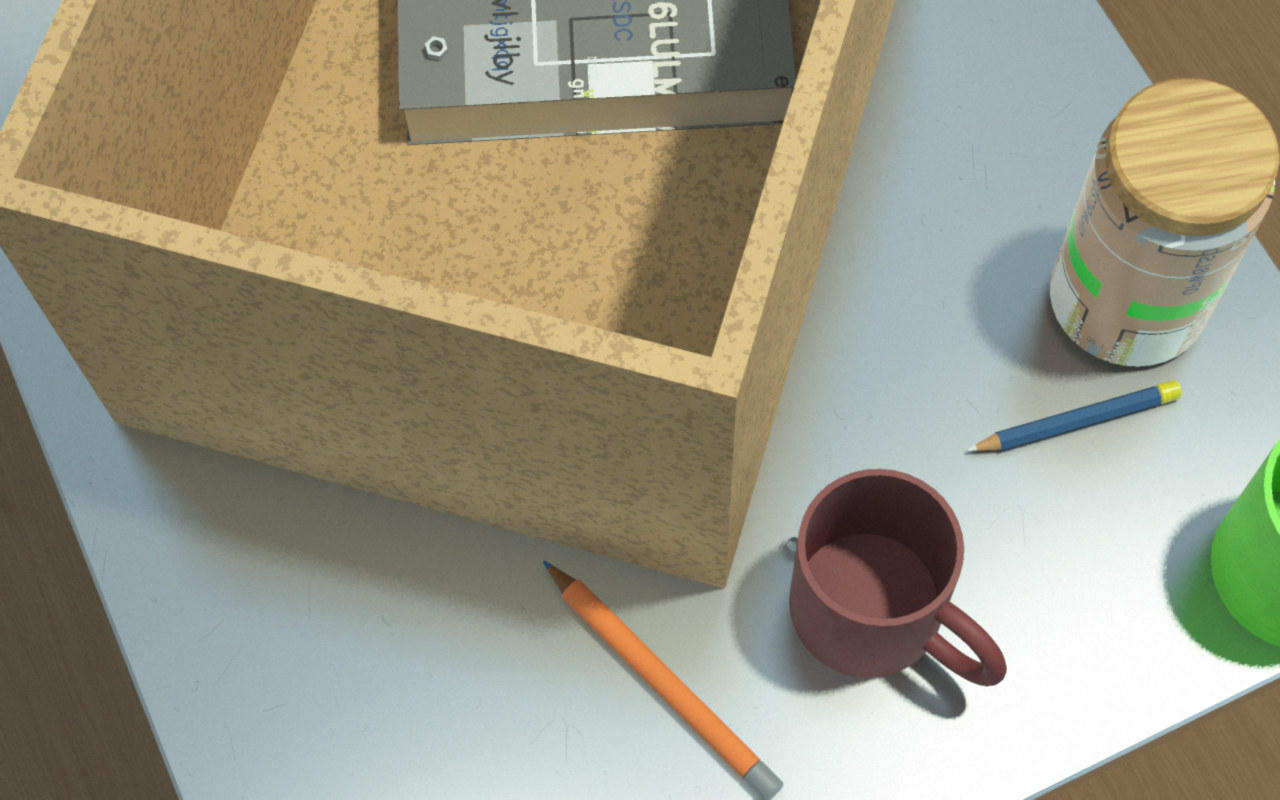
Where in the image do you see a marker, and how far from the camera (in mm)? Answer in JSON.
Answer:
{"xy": [667, 684], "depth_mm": 920}

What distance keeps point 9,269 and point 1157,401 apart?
557 mm

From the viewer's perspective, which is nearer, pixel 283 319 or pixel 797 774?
pixel 283 319

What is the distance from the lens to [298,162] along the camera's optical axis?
103.7 centimetres

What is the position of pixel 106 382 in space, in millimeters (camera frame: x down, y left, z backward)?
(-8, 240, -936)

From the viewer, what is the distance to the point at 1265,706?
158.4cm

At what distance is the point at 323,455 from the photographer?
0.942 m

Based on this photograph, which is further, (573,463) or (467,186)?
(467,186)

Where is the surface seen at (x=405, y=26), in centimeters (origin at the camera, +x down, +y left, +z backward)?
(-18.4, 11.6, -102.7)

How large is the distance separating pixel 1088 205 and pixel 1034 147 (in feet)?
0.450

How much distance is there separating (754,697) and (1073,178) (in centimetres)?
30.9

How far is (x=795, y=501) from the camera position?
0.965 m

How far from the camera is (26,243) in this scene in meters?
0.810

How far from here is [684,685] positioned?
3.024 feet

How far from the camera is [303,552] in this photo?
3.148 ft

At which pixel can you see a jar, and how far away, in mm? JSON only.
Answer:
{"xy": [1163, 220], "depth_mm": 862}

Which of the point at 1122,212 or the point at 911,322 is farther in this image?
the point at 911,322

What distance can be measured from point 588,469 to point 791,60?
0.876ft

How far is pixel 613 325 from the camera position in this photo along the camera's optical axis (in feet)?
3.277
